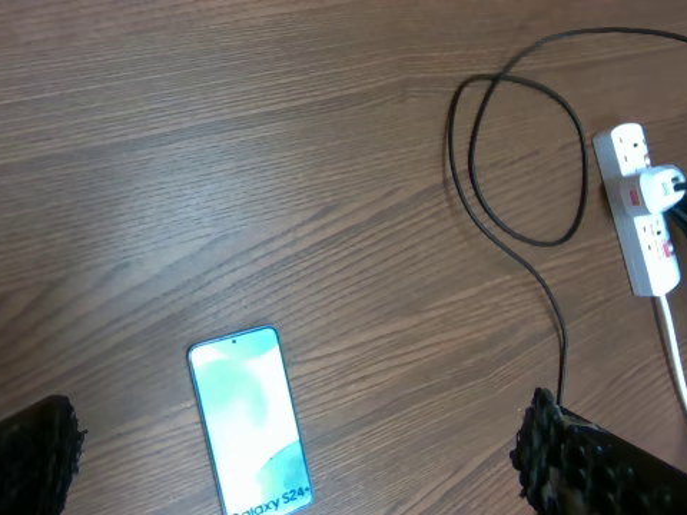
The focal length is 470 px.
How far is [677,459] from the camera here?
0.62 m

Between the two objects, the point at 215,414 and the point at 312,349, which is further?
the point at 312,349

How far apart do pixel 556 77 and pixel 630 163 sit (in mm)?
133

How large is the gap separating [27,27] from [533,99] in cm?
49.7

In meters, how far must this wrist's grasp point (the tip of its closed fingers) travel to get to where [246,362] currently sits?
0.29

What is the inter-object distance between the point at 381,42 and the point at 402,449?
0.39 meters

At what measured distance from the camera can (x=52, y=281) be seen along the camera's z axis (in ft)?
1.06

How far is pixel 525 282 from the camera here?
522 mm

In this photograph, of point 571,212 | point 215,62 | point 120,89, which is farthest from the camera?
point 571,212

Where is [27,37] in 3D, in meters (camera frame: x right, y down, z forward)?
(-0.233, -0.163, 0.324)

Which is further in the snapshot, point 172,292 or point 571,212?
point 571,212

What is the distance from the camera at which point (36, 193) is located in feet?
1.06

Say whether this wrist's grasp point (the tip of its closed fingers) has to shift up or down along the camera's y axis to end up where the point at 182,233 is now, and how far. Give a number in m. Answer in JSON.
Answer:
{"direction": "up", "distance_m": 0.053}

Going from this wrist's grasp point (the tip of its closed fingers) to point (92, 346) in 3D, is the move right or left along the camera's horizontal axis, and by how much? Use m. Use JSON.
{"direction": "left", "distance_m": 0.179}

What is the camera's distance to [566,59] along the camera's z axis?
1.862 ft

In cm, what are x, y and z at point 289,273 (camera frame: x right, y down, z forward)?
(-4.7, 1.4, 40.4)

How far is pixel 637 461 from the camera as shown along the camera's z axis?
0.07 meters

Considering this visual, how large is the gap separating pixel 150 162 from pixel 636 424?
0.62m

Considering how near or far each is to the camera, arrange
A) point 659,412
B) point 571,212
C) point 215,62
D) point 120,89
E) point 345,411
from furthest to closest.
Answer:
point 659,412 > point 571,212 > point 345,411 > point 215,62 > point 120,89

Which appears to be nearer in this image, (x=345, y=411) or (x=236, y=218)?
(x=236, y=218)

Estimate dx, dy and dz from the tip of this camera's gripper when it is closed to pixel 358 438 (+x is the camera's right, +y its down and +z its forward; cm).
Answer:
(2.1, 13.1, 33.0)

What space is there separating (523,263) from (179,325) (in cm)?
35.8

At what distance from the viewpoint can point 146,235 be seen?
35.4 cm

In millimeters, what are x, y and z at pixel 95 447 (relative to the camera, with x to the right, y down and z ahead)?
(-184, 141, 330)

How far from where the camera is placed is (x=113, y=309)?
1.117ft

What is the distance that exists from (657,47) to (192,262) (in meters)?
0.67

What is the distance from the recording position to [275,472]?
0.38m
